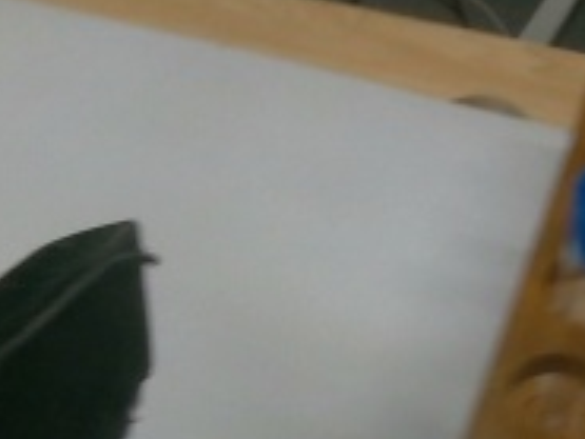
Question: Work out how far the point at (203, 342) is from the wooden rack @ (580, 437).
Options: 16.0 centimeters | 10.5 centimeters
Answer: 16.0 centimeters

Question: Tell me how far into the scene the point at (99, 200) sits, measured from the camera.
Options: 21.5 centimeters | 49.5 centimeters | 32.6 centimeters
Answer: 32.6 centimeters

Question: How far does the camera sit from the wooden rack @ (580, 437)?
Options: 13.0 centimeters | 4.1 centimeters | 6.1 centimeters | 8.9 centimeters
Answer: 13.0 centimeters

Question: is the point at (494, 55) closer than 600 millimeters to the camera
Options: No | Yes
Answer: Yes

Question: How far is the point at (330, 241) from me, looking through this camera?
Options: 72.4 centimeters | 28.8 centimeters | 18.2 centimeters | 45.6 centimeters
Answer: 28.8 centimeters

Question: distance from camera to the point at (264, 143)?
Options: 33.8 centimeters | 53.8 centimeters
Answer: 33.8 centimeters

